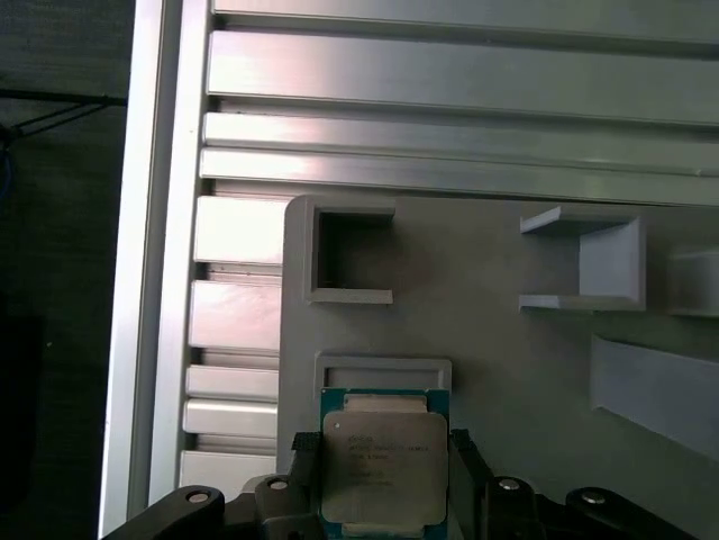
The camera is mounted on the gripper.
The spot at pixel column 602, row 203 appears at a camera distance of 211 millimetres.
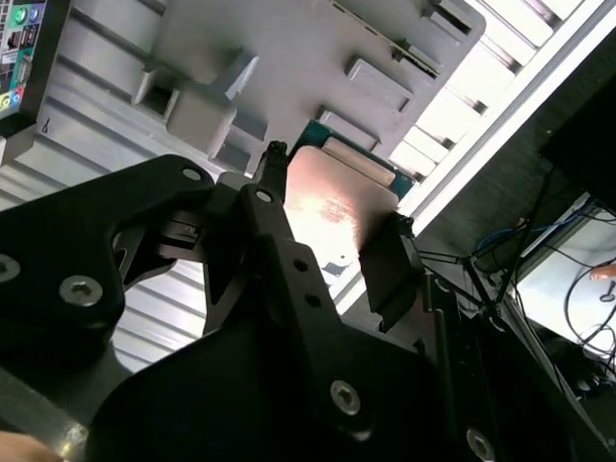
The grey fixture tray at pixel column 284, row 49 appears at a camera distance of 316 millimetres.
